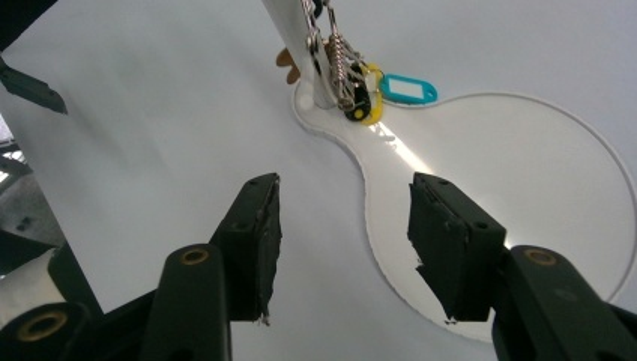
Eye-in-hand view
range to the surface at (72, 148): 12.9 inches
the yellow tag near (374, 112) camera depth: 10.1 inches
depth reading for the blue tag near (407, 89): 10.1 inches
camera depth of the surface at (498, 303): 2.8 inches
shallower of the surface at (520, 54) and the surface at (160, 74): the surface at (520, 54)
